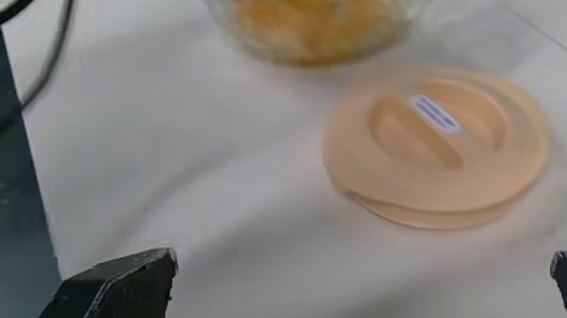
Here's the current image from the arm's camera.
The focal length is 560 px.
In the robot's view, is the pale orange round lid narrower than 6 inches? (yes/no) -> yes
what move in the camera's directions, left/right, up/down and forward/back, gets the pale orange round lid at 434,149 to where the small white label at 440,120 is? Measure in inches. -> right: 0.2 inches, up: 0.7 inches, forward: 0.3 inches
